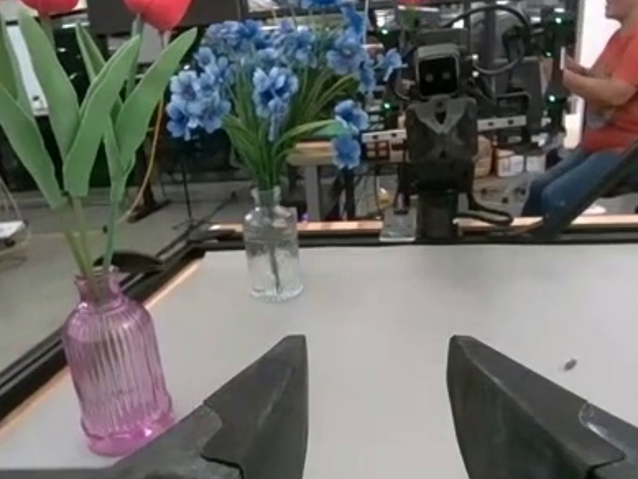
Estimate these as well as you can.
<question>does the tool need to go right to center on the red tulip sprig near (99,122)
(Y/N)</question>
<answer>N</answer>
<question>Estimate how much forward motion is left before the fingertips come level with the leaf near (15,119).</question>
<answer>Roughly 203 millimeters</answer>
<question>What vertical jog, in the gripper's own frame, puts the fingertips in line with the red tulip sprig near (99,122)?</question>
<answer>Up 31 millimeters</answer>
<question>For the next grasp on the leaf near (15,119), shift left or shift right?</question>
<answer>Left</answer>
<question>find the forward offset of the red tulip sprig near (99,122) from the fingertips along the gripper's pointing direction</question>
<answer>Roughly 217 millimeters</answer>
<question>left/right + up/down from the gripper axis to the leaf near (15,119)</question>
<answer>Left 183 millimeters; up 34 millimeters</answer>
